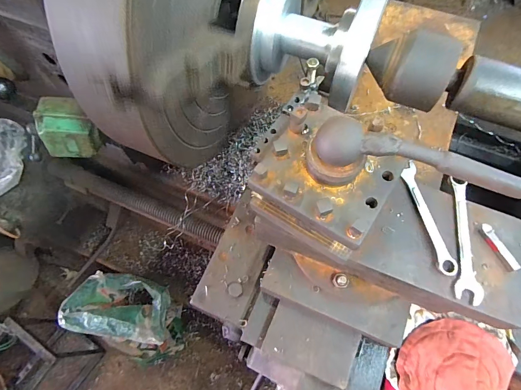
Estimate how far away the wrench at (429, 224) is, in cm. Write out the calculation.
Opposite edges: (405, 167), (451, 275)
Physical span across the line of sight ≈ 15.3 cm
Span in the image = √((451 − 405)² + (275 − 167)²) = 117 px
Focal length ≈ 320 px
Distance = focal length × physical span / span in the image = 320 × 15.3 / 117 = 41.8 cm
